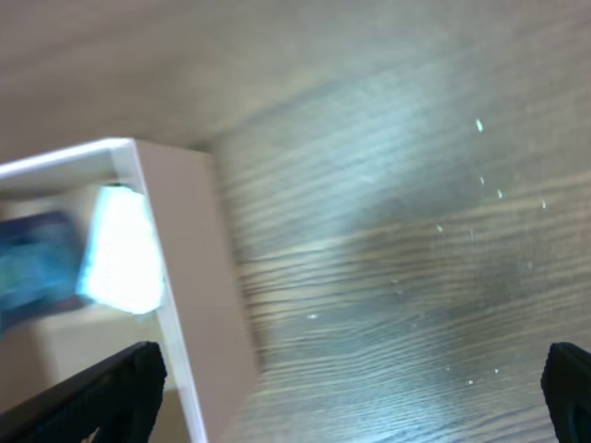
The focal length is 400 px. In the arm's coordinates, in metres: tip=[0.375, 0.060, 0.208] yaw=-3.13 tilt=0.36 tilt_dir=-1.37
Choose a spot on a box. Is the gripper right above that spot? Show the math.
Box: pixel (198, 326)
Where the gripper would land: (368, 245)
Gap right in the picture ≈ -0.101 m
Gap up in the picture ≈ -0.040 m
Picture right, in the arm's axes = (cos(yaw), sin(yaw)) = (cos(-3.13), sin(-3.13)) = (-1.000, -0.012)
Picture up, in the arm's axes = (-sin(yaw), cos(yaw)) = (0.012, -1.000)
Move = gap right * picture right + gap up * picture up = -0.101 * (-1.000, -0.012) + (-0.040) * (0.012, -1.000) = (0.101, 0.041) m
Goal = tip + move = (0.375, 0.060) + (0.101, 0.041) = (0.476, 0.101) m
Length of the move = sqrt(0.101^2 + 0.041^2) = 0.109 m
Lined up (within 0.02 m)? 0.109 >= 0.02, so no
